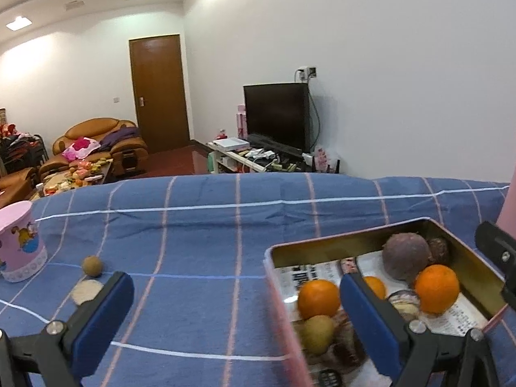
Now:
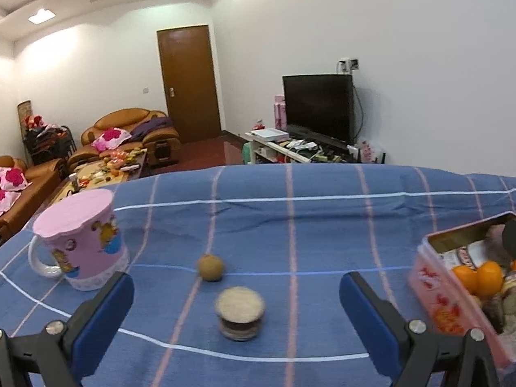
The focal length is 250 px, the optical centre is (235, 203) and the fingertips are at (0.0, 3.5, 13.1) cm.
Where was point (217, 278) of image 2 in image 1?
[96, 275]
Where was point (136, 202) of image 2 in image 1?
[59, 212]
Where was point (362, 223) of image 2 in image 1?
[231, 232]
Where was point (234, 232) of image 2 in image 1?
[120, 238]
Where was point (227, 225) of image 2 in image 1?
[115, 231]
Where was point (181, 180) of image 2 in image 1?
[90, 193]
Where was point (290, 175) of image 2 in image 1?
[170, 187]
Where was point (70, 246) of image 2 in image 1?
out of view
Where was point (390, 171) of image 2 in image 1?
[271, 179]
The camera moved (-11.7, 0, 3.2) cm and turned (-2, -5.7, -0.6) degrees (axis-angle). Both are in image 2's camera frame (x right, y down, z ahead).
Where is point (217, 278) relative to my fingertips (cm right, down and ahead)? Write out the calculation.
Same point in image 1: (96, 275)
Lens distortion: too large to triangulate
Depth ≈ 22.8 cm
Right of the camera ≈ -1.7 cm
Down from the camera ≈ 7.1 cm
Offset = (right, down, depth) - fingertips = (-1.7, 7.1, 22.8) - (0.0, 3.5, 13.1) = (-1.7, 3.6, 9.7) cm
Between the fingers? no
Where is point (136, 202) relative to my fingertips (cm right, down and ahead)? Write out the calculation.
Same point in image 1: (59, 212)
Lens distortion: too large to triangulate
Depth ≈ 33.0 cm
Right of the camera ≈ -13.9 cm
Down from the camera ≈ -0.1 cm
Offset = (right, down, depth) - fingertips = (-13.9, -0.1, 33.0) - (0.0, 3.5, 13.1) = (-13.9, -3.6, 19.9) cm
Between the fingers? no
